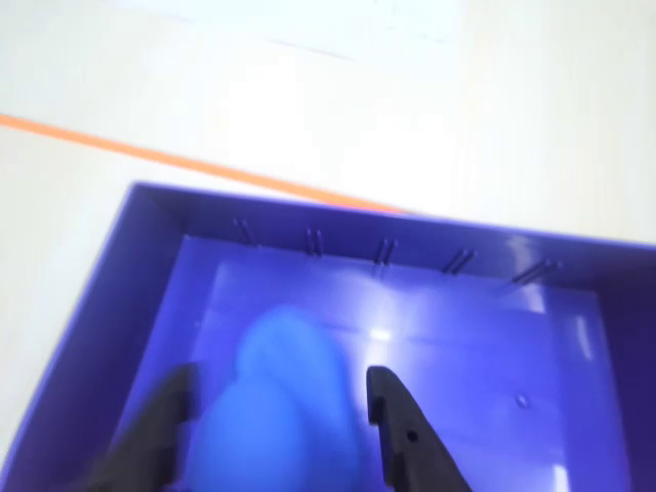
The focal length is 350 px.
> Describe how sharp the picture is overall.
The picture is soft, with strong blur on whatever is closest to the camera.
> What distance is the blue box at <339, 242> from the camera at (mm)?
About 194 millimetres
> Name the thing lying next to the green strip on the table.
The strip on the table is orange rather than green, and it runs beside a blue bin.
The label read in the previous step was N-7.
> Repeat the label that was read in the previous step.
The label read in the previous step was N-7.
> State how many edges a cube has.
A cube has twelve edges.
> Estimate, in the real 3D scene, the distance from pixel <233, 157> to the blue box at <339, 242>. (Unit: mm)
About 106 millimetres
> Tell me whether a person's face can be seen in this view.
No, there is no face in this view.
